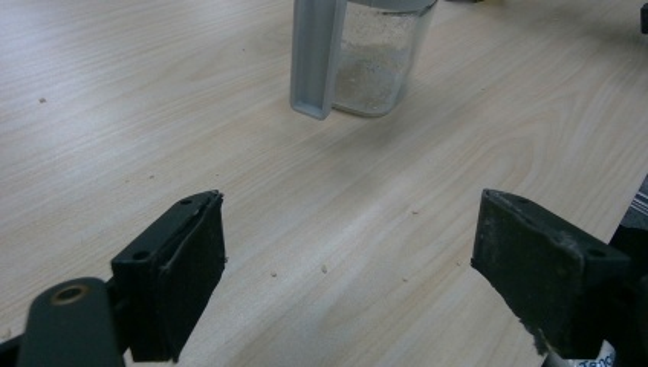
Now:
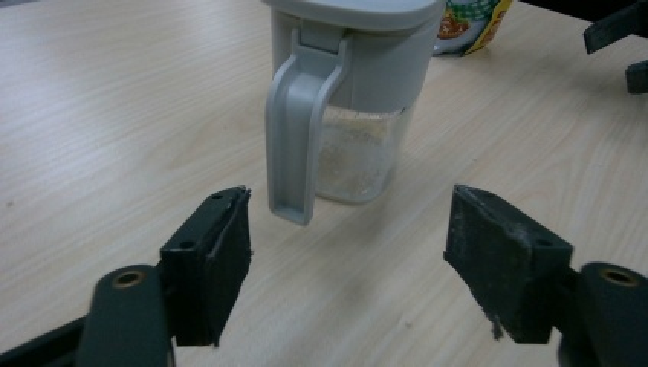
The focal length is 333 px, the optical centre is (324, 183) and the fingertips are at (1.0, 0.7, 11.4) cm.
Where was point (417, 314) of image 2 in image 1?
[423, 205]
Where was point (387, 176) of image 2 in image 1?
[399, 93]
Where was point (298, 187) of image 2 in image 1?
[319, 83]
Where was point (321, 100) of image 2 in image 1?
out of view
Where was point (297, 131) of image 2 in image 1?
[323, 17]
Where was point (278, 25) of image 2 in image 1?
out of view
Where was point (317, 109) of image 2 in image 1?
[340, 2]
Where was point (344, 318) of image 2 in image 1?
[356, 205]
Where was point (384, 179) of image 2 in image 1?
[396, 96]
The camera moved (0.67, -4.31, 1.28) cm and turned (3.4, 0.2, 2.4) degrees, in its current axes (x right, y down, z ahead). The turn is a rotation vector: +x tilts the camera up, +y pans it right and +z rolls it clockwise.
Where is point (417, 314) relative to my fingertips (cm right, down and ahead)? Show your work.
Match in image 1: (423, 205)
Lens distortion: small
Corrected for the turn = (423, 205) rotated by (-3.4, -0.2, -2.4) degrees = (424, 221)
Parallax in y = 221 − 314 = -93 px
Pixels from centre = 221 − 183 = 38 px
Depth = (focal length × move down − pixels from centre × move ahead) ÷ parallax = (333 × (-4.31) − 38 × 1.28) ÷ (-93) = (-1435.23 − 48.64) ÷ (-93) = -1483.87 ÷ (-93) = 16.0 cm
Right of the camera = (x − centre x) × depth ÷ focal length = (417 − 324) × 16.0 ÷ 333 = 4.5 cm
Down from the camera = (y − centre y) × depth ÷ focal length = (314 − 183) × 16.0 ÷ 333 = 6.3 cm
From the fingertips = (right, down, depth) − fingertips = (4.5, 6.3, 16.0) − (1.0, 0.7, 11.4) = (3.5, 5.6, 4.6) cm
If I closed now, would that point be between the fingertips? no
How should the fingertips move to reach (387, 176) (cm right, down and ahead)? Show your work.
Match in image 1: (399, 93)
Lens distortion: small
Corrected for the turn = (399, 93) rotated by (-3.4, -0.2, -2.4) degrees = (393, 111)
Parallax in y = 111 − 176 = -65 px
Pixels from centre = 111 − 183 = -72 px
Depth = (focal length × move down − pixels from centre × move ahead) ÷ parallax = (333 × (-4.31) − (-72) × 1.28) ÷ (-65) = (-1435.23 − (-92.16)) ÷ (-65) = -1343.07 ÷ (-65) = 20.7 cm
Right of the camera = (x − centre x) × depth ÷ focal length = (387 − 324) × 20.7 ÷ 333 = 3.9 cm
Down from the camera = (y − centre y) × depth ÷ focal length = (176 − 183) × 20.7 ÷ 333 = -0.4 cm
From the fingertips = (right, down, depth) − fingertips = (3.9, -0.4, 20.7) − (1.0, 0.7, 11.4) = (2.9, -1.1, 9.3) cm
If I closed now, would that point be between the fingertips? no
